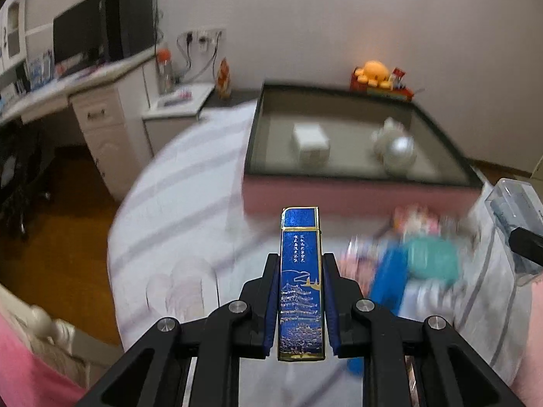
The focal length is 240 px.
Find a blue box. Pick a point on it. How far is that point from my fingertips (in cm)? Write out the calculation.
Where the fingertips would meet: at (297, 261), depth: about 13.1 cm
Blue box: at (300, 310), depth: about 8.5 cm
Ahead = object depth - fingertip depth = 8.5 - 13.1 = -4.6 cm
Right of the fingertips: about 0.1 cm
Down from the fingertips: about 0.8 cm
Distance = sqrt(ahead^2 + right^2 + down^2) = sqrt((-4.6)^2 + 0.1^2 + 0.8^2) = 4.7 cm
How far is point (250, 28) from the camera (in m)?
1.018
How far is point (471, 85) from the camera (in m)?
1.267
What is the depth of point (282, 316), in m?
0.084
